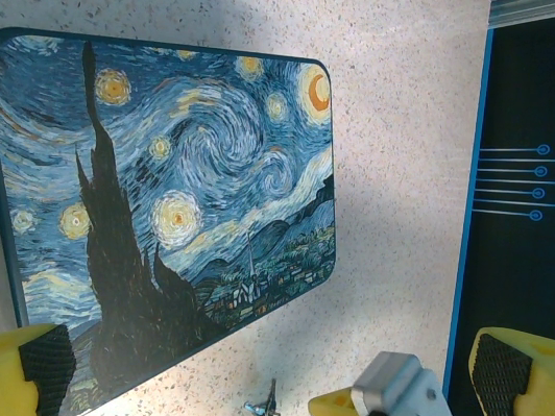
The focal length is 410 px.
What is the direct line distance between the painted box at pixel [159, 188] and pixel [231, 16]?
Best guess: 6.6 inches.
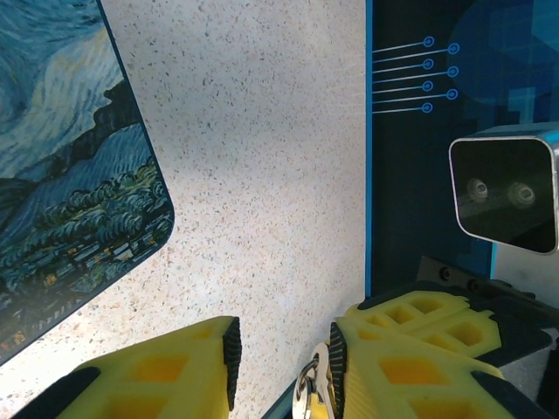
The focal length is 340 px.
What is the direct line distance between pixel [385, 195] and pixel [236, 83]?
Best guess: 17.6 inches.
